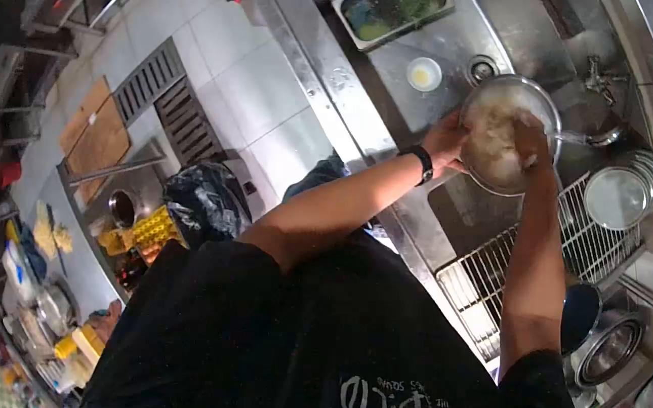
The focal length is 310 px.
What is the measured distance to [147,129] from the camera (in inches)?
73.71

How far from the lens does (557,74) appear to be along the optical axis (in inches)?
22.20

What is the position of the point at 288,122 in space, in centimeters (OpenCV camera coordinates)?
(-17.2, -34.6, 131.2)

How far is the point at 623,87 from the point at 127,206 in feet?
6.08

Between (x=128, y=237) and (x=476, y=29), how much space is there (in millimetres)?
1720

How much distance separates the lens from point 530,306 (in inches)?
13.08

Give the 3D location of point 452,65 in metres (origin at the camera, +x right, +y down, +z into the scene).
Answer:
(0.362, -0.418, 0.810)

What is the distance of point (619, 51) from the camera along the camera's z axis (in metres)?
0.38

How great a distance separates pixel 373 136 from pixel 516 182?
29.8cm

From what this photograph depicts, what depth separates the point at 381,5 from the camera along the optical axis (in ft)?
2.42

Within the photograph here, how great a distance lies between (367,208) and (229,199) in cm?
77.5

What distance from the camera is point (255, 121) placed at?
1360 mm

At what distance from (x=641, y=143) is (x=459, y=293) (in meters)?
0.67

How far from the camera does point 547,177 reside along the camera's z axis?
400 mm

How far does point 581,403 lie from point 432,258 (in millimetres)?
1081

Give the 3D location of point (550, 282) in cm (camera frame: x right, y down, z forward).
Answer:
(29.7, 11.5, 33.4)

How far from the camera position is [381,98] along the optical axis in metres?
0.85

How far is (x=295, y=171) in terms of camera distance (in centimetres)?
132.0
